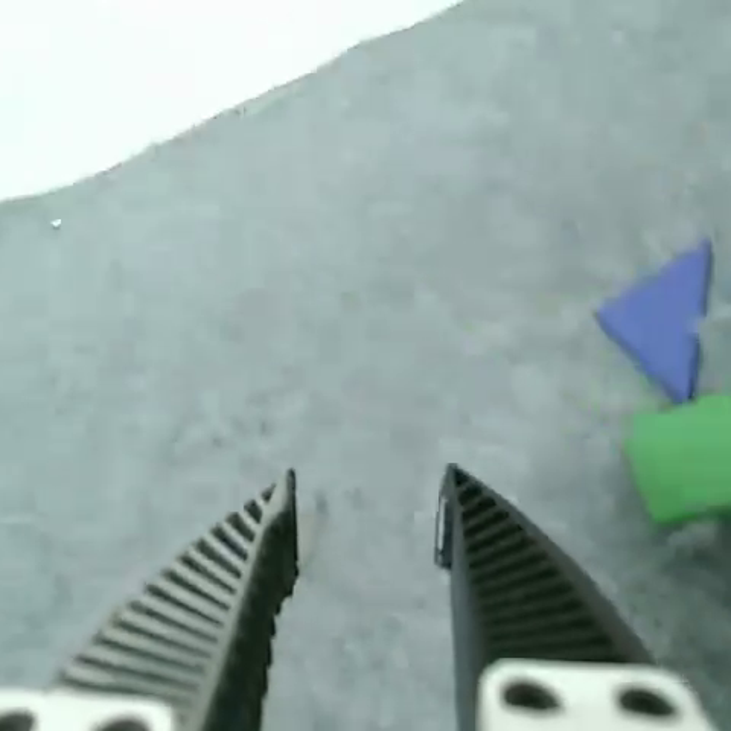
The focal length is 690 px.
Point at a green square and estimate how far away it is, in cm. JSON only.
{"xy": [698, 456], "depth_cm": 21.0}
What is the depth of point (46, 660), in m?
0.29
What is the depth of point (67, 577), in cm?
30.9
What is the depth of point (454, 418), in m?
0.26
